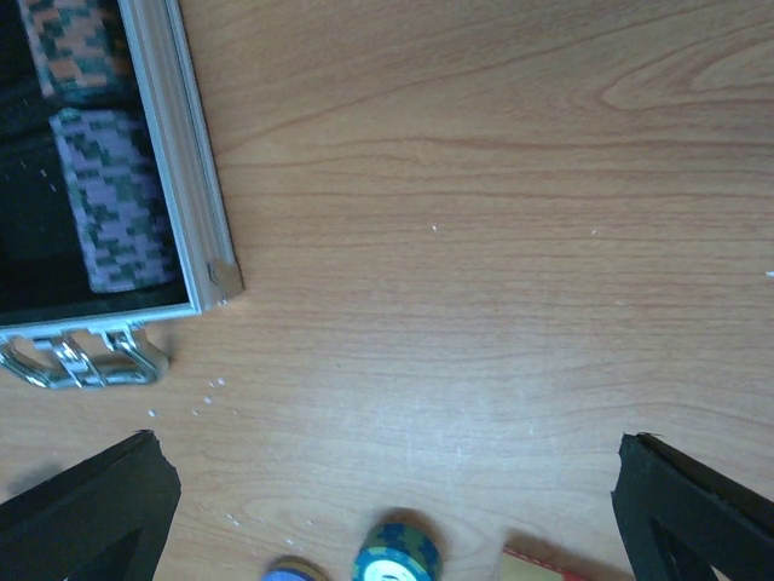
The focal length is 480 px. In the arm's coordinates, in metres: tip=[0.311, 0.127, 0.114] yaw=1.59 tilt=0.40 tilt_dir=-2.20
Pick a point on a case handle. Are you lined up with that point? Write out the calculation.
Case handle: at (146, 368)
Where the gripper would land: (477, 323)
Error right in the image ~ -0.157 m
Error up in the image ~ -0.033 m
Image right, in the arm's axes = (cos(yaw), sin(yaw)) = (cos(1.59), sin(1.59)) = (-0.019, 1.000)
Image up, in the arm's axes = (-sin(yaw), cos(yaw)) = (-1.000, -0.019)
Move = error right * image right + error up * image up = -0.157 * (-0.019, 1.000) + (-0.033) * (-1.000, -0.019) = (0.036, -0.156) m
New position = tip + move = (0.311, 0.127) + (0.036, -0.156) = (0.347, -0.029) m
Distance to move = sqrt(0.036**2 + (-0.156)**2) = 0.160 m
Lined up (within 0.02 m)? 0.160 >= 0.02, so no
